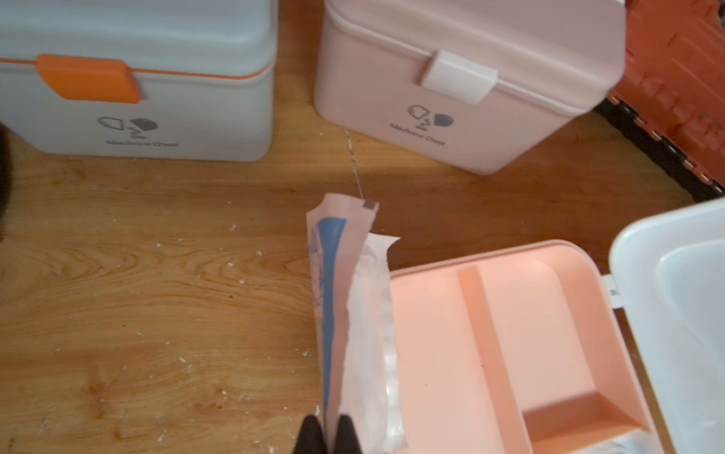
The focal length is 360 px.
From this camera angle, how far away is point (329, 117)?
0.357 m

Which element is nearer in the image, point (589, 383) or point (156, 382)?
point (589, 383)

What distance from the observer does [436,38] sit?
24.6 cm

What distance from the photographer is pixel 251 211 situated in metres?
0.326

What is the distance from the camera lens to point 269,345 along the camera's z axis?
0.300 m

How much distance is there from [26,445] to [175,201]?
201mm

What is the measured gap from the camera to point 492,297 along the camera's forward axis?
0.800ft

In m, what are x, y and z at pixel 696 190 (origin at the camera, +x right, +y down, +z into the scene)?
(0.377, -0.038, 0.444)

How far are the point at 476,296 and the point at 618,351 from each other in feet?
0.298

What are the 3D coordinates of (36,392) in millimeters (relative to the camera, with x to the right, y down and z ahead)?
(-246, 117, 248)

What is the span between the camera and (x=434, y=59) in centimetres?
25.3

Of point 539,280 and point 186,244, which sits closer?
point 539,280

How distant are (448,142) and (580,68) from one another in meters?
0.117

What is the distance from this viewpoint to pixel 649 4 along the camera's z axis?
441 millimetres

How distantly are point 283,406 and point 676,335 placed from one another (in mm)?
274

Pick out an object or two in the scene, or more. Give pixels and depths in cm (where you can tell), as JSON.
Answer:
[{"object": "gauze packet", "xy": [340, 309]}, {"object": "blue-grey kit", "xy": [90, 4], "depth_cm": 17.5}, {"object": "pale pink kit", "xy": [472, 4], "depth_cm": 24.1}]

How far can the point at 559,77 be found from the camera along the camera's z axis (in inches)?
10.14

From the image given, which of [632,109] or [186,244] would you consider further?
[632,109]
